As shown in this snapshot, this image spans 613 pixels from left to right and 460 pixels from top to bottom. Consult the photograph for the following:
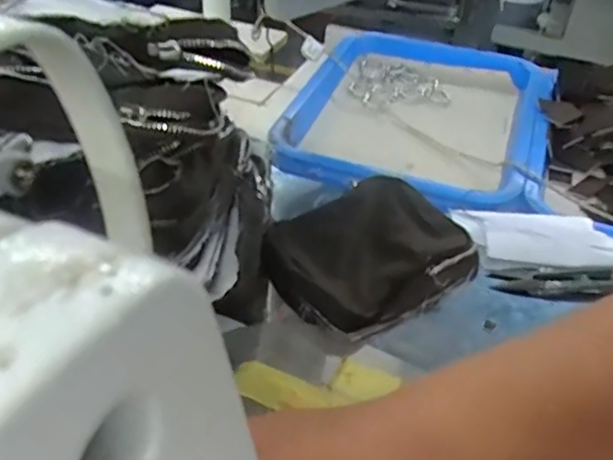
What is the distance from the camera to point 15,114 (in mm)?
298

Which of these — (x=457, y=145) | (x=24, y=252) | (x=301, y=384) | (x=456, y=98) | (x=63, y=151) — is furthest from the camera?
(x=456, y=98)

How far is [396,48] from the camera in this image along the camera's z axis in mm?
716

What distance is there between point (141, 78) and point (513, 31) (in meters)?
2.495

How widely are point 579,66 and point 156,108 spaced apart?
2.524 metres

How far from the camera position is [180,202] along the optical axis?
322mm

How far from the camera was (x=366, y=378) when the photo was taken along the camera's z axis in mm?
369

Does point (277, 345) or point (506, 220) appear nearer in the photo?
point (277, 345)

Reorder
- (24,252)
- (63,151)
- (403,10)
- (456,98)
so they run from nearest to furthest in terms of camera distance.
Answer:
1. (24,252)
2. (63,151)
3. (456,98)
4. (403,10)

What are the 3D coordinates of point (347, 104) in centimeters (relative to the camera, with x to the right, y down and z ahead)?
(4.3, -13.0, 65.3)

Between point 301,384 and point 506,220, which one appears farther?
point 506,220

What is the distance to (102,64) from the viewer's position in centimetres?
32.5

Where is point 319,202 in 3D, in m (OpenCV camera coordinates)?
(0.010, -0.020, 0.468)

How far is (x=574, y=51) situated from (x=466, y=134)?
2.044m

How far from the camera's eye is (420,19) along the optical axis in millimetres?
2593

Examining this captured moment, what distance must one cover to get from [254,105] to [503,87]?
273 millimetres

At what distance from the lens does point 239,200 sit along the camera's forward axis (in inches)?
15.56

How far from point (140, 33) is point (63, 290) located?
11.83 inches

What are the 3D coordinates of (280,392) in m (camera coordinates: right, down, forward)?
(-0.015, 0.093, 0.357)

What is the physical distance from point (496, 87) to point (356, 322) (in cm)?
40.1

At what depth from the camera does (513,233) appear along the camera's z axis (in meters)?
0.461

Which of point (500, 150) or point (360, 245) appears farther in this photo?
point (500, 150)

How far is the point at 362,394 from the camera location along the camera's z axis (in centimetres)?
36.2
